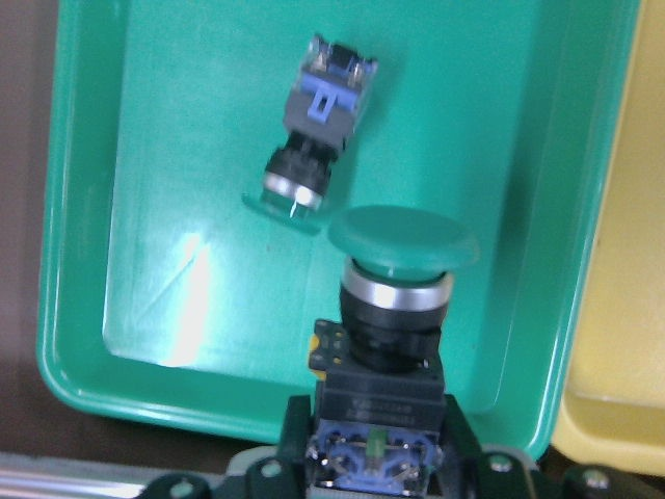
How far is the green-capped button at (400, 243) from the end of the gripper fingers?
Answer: 6.6 centimetres.
